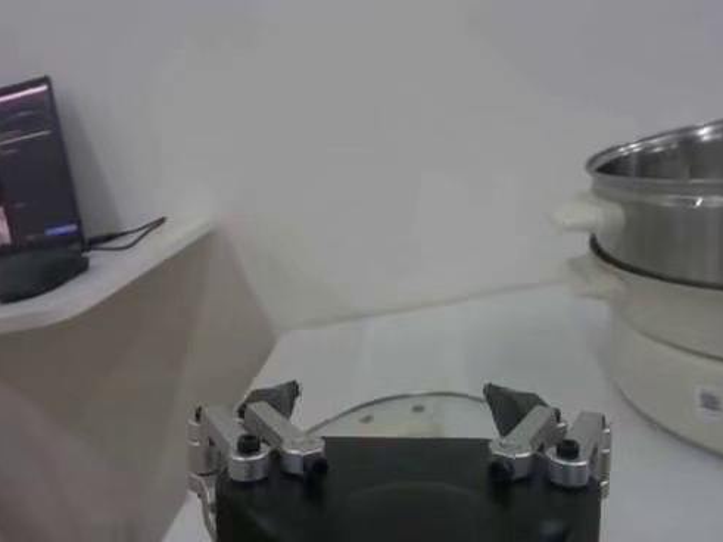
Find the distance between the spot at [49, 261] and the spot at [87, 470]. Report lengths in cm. 62.7 cm
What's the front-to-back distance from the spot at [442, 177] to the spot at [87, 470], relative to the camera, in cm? 25.0 cm
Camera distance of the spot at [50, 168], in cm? 72.7 cm
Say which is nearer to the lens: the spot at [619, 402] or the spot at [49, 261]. the spot at [619, 402]
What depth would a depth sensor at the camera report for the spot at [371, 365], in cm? 63.5 cm
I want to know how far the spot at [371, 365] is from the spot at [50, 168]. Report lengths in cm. 55.6 cm
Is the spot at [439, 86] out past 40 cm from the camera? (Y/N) Y
